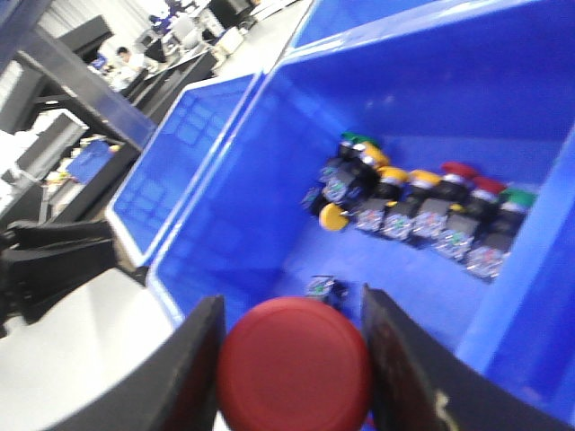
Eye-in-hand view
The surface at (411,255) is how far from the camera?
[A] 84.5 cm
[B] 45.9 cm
B

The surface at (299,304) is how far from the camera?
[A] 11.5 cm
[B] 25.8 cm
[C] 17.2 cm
A

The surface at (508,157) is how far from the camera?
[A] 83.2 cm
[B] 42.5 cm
B

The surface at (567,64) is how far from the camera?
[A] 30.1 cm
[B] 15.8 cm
A

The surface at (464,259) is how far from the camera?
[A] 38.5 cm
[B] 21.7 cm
A

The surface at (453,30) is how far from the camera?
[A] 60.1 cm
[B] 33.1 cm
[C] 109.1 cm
B

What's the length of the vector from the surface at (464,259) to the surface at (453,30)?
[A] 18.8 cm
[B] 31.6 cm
A

